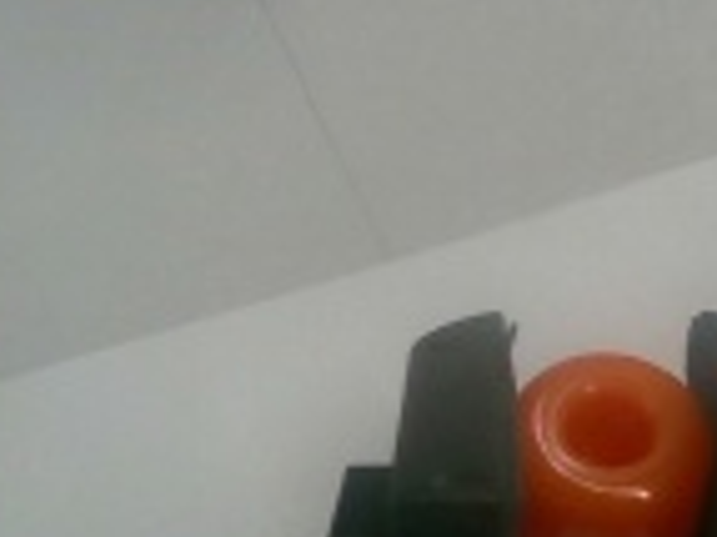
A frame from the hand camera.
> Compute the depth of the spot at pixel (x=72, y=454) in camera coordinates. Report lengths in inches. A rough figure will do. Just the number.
5
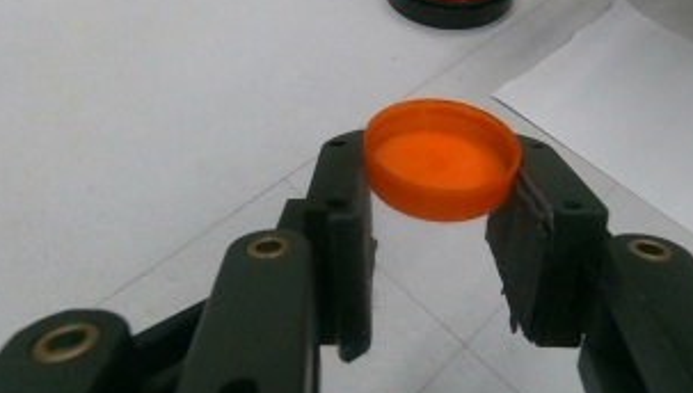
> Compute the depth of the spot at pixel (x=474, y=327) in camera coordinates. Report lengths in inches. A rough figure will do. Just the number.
6
